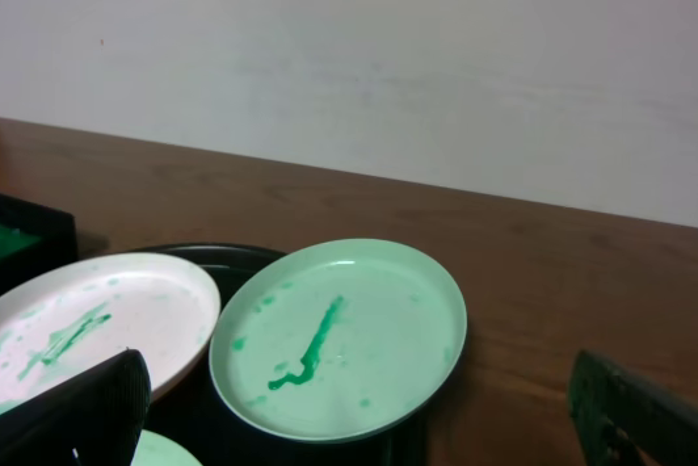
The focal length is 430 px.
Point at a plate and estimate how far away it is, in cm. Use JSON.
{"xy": [339, 336], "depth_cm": 31.9}
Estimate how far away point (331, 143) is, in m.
0.649
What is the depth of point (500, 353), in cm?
33.4
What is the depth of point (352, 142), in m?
0.635
